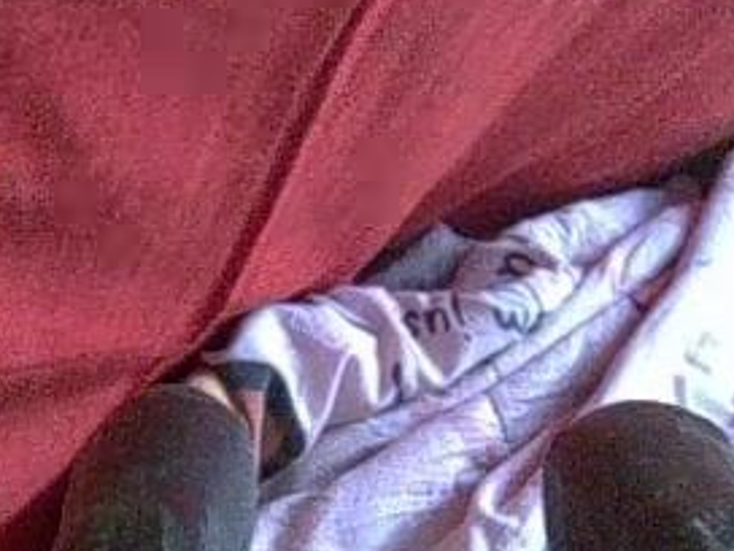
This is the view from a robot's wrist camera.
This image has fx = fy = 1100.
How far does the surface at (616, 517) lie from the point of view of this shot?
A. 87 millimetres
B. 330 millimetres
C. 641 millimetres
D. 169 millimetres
A

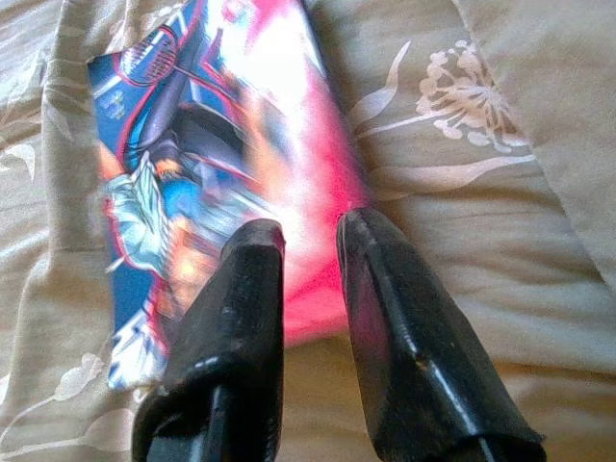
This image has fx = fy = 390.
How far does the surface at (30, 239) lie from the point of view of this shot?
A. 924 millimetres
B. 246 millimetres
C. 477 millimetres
B

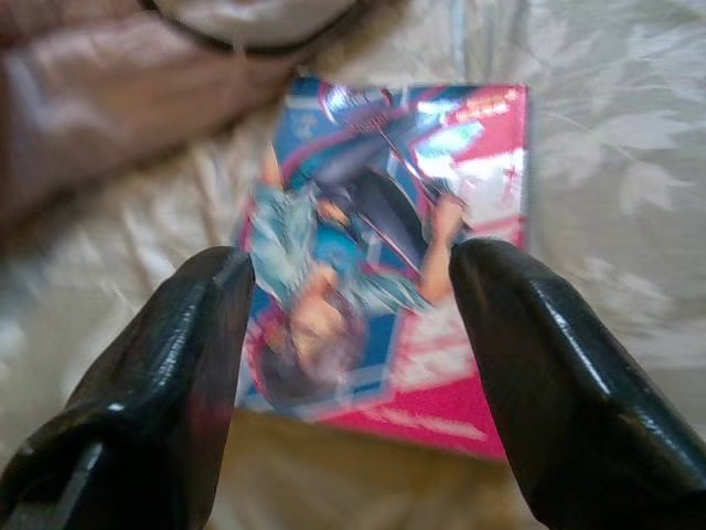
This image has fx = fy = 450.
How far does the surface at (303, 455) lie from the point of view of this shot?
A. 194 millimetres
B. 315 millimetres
A

